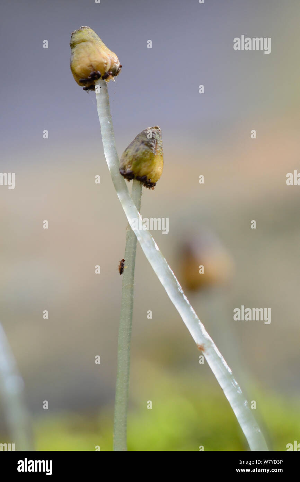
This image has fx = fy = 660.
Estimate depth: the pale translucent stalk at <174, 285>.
7.1 cm
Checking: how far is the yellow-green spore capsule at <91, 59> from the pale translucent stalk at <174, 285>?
2.6 cm
